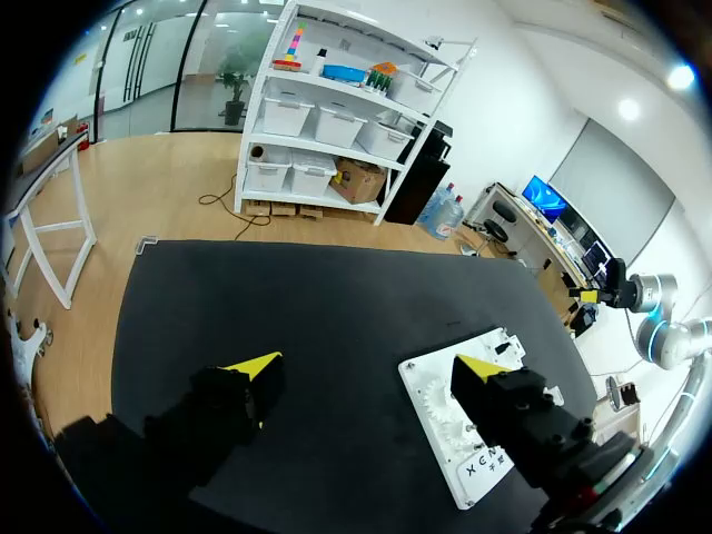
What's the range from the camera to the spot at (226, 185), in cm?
The spot at (226, 185) sits about 145 cm away.

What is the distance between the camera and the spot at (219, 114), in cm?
I'd say 194 cm.

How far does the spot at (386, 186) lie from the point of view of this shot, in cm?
Somewhere near 174 cm.

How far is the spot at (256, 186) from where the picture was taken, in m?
1.32 m.

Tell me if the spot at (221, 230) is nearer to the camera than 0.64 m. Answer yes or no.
No.

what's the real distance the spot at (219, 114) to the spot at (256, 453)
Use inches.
Straight line: 127 in.

